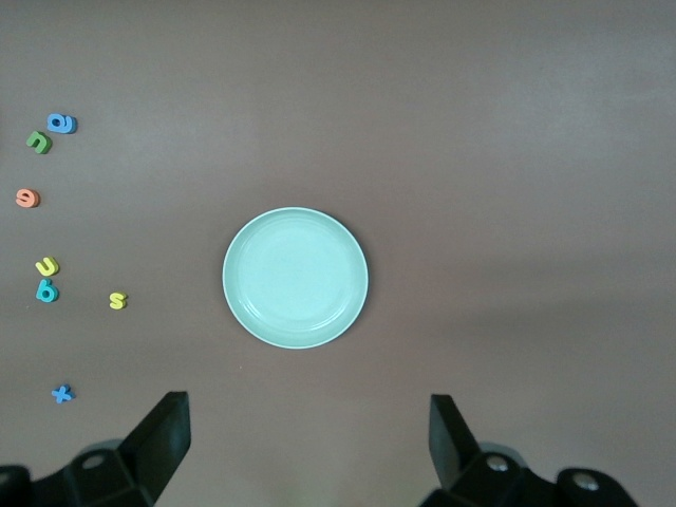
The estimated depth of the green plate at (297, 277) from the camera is 58 centimetres.
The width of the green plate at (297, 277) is 20 centimetres.
